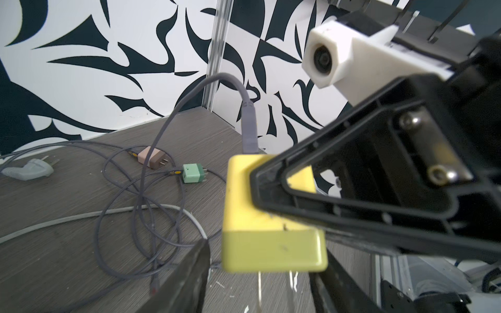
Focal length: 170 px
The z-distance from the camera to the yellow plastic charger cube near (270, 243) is 67 millimeters.
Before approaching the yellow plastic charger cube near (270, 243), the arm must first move 6 millimeters to the right and 28 millimeters up.
